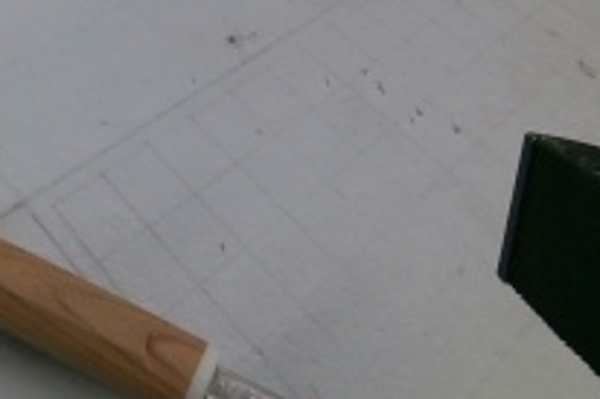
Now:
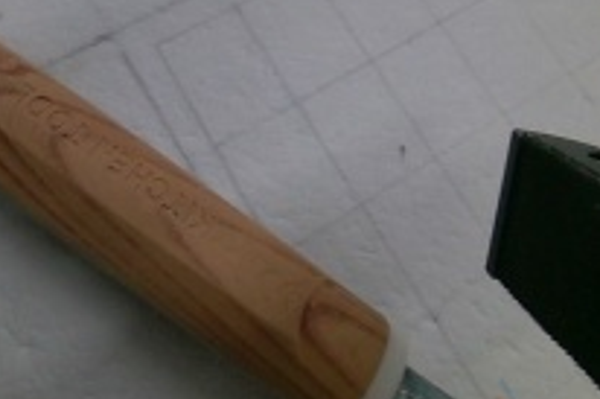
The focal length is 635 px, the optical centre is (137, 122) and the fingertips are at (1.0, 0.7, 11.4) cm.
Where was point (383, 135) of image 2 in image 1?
[208, 239]
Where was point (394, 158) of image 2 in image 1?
[217, 252]
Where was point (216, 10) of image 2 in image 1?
[90, 178]
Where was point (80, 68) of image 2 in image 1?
[4, 226]
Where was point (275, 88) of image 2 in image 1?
[133, 220]
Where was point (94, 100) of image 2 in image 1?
[15, 242]
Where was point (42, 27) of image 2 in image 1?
out of view
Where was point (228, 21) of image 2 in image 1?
[99, 184]
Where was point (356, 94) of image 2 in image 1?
[187, 216]
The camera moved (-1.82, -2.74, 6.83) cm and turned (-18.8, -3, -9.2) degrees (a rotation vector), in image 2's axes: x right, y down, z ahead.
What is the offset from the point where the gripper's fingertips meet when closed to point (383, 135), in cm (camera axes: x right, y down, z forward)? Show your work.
In image 1: (208, 239)
Lens distortion: small
With the camera's turn undone = (208, 239) rotated by (18.8, 3, 9.2) degrees = (238, 42)
Parallax in x = 238 - 383 = -145 px
Pixels from centre = 238 - 137 = 101 px
Depth = (focal length · move right - pixels from centre · move ahead) / parallax = (635 · (-1.82) - 101 · 6.83) / (-145) = (-1155.7 - 689.83) / (-145) = -1845.53 / (-145) = 12.7 cm
Right of the camera = (x - centre x) · depth / focal length = (383 - 137) · 12.7 / 635 = 4.9 cm
Down from the camera = (y - centre y) · depth / focal length = (135 - 122) · 12.7 / 635 = 0.3 cm
Offset = (right, down, depth) - fingertips = (4.9, 0.3, 12.7) - (1.0, 0.7, 11.4) = (3.9, -0.4, 1.3) cm
Between the fingers? no
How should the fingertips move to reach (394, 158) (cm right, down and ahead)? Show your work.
In image 1: (217, 252)
Lens distortion: small
With the camera's turn undone = (217, 252) rotated by (18.8, 3, 9.2) degrees = (245, 56)
Parallax in x = 245 - 394 = -149 px
Pixels from centre = 245 - 137 = 108 px
Depth = (focal length · move right - pixels from centre · move ahead) / parallax = (635 · (-1.82) - 108 · 6.83) / (-149) = (-1155.7 - 737.64) / (-149) = -1893.34 / (-149) = 12.7 cm
Right of the camera = (x - centre x) · depth / focal length = (394 - 137) · 12.7 / 635 = 5.1 cm
Down from the camera = (y - centre y) · depth / focal length = (158 - 122) · 12.7 / 635 = 0.7 cm
Offset = (right, down, depth) - fingertips = (5.1, 0.7, 12.7) - (1.0, 0.7, 11.4) = (4.1, 0.0, 1.3) cm
Between the fingers? maybe
